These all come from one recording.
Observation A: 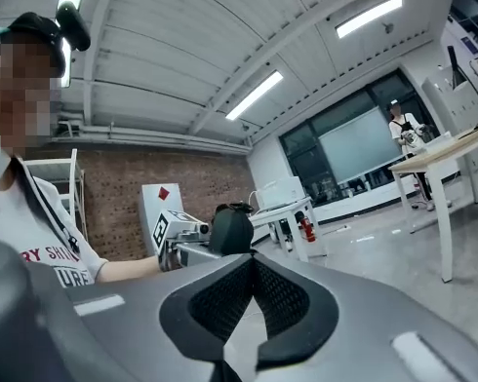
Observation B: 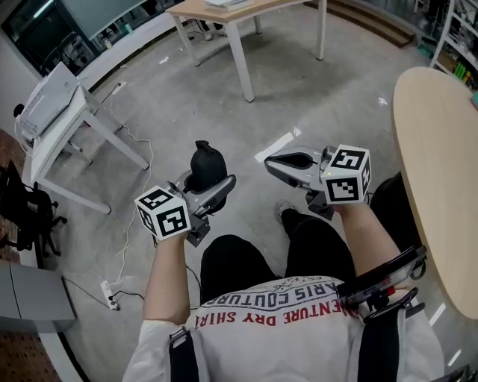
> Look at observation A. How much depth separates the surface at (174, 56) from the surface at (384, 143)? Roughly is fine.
Roughly 0.7 meters
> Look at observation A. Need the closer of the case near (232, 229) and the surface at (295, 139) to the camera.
The case near (232, 229)
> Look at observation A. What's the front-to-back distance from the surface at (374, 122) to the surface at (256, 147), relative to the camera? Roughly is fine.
Roughly 2.1 meters
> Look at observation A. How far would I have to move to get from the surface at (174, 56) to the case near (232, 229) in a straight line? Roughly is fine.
Roughly 2.4 meters
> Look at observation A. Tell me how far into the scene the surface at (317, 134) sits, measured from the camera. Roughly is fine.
Roughly 3.2 meters
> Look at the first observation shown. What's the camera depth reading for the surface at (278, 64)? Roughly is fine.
Roughly 1.9 meters
